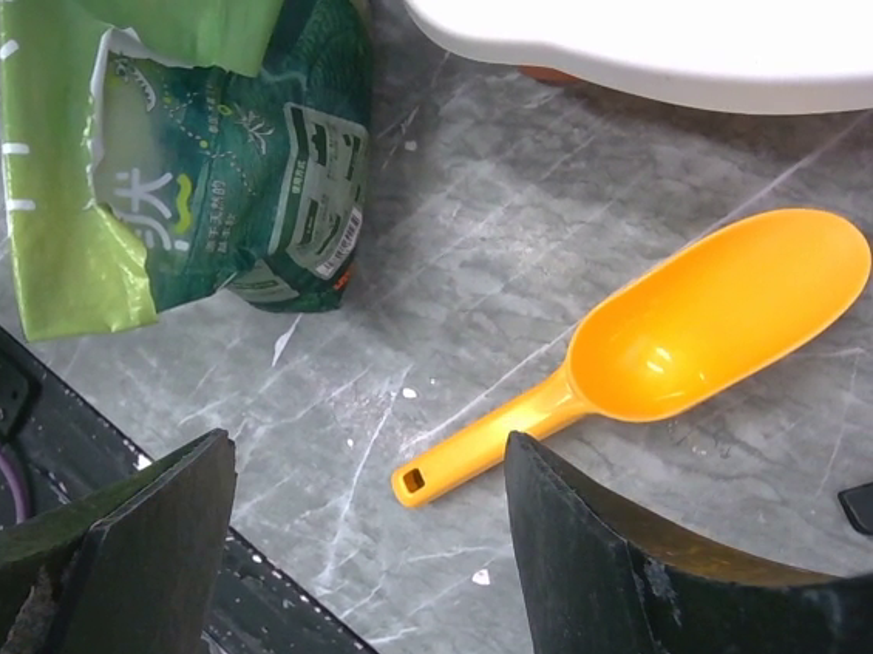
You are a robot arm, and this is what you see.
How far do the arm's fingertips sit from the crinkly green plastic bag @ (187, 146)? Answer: The Euclidean distance from the gripper fingertips to the crinkly green plastic bag is 6.5 in.
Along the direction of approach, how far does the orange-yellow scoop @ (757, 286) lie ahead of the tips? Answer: Depth-wise, along the approach, the orange-yellow scoop lies in front of the fingers by 4.1 in.
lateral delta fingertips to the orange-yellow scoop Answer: To be in line with the orange-yellow scoop, the fingertips should slide 6.1 in right.
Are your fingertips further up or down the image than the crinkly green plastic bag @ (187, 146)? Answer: The fingertips are further down in the image.
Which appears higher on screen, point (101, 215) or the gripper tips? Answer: Point (101, 215) is higher in the picture.
